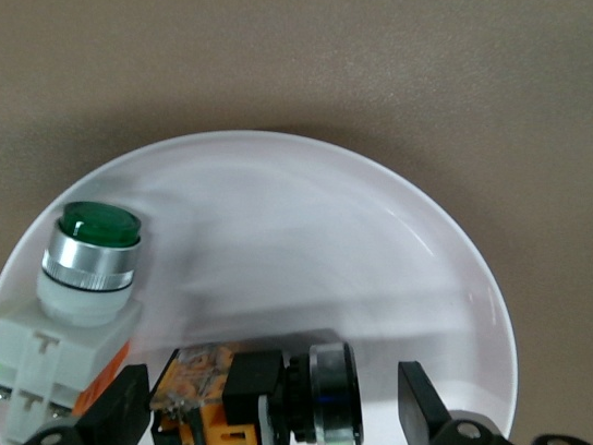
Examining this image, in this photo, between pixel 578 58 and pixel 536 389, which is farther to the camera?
pixel 536 389

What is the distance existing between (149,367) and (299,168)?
3.87 inches

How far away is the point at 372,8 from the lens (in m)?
0.14

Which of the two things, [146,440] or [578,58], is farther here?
[146,440]

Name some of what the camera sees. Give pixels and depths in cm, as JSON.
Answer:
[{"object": "orange switch", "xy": [261, 400], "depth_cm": 13.1}]

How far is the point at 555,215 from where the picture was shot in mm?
151

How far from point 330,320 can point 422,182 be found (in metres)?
0.06

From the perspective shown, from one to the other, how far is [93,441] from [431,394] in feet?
0.31

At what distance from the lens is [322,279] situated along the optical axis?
157 mm

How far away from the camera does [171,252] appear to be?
155 mm

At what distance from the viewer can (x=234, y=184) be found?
0.15 meters

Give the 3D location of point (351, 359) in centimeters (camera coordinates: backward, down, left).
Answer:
(-14.3, 4.6, -1.9)

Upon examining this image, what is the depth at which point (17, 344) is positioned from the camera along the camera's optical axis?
125mm

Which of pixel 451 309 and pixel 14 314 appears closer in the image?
pixel 14 314

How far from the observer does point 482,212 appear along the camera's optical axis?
15.1 cm

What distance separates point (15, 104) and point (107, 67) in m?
0.04

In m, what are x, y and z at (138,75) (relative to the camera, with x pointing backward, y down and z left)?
(-0.142, -0.050, 0.053)

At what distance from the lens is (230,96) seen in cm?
14.4
